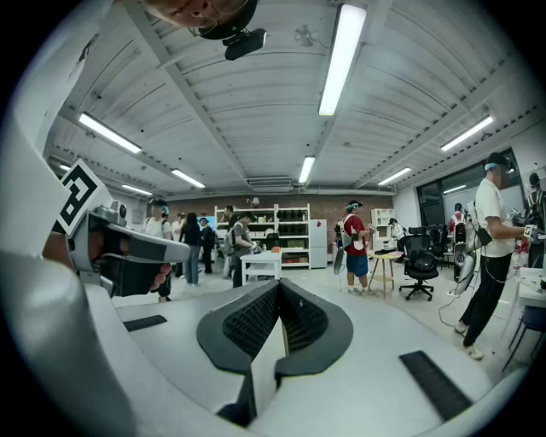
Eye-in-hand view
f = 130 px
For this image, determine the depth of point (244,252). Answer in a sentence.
The depth is 7.3 feet.
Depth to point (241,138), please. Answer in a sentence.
It's about 7.4 feet away.
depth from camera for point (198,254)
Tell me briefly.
Approximately 8.0 feet.
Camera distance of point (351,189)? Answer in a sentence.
Its depth is about 14.0 feet.
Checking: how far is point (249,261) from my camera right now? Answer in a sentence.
Point (249,261) sits about 6.2 feet away.
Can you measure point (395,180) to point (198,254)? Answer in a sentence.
It comes to 21.6 feet.
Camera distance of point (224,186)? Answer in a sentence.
It's about 15.3 feet away.
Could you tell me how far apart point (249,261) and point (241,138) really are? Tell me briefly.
Estimated: 7.4 feet.
